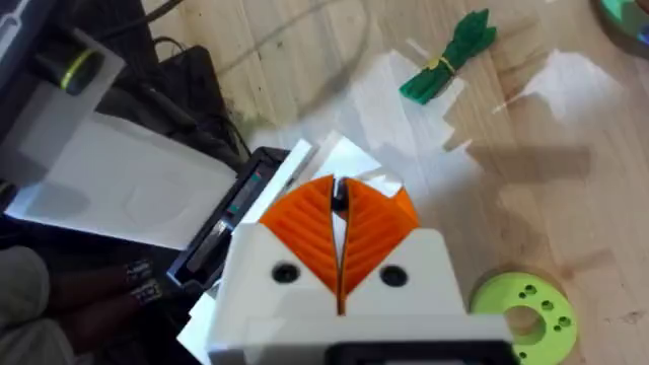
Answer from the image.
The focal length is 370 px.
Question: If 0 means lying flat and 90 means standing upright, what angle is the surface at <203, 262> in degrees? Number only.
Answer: 51

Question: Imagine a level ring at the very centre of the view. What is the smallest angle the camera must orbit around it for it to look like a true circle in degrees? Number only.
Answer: 18

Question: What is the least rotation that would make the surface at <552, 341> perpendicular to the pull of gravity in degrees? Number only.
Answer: 2

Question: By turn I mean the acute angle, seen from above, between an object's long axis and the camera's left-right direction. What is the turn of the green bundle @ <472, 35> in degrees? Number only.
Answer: 43

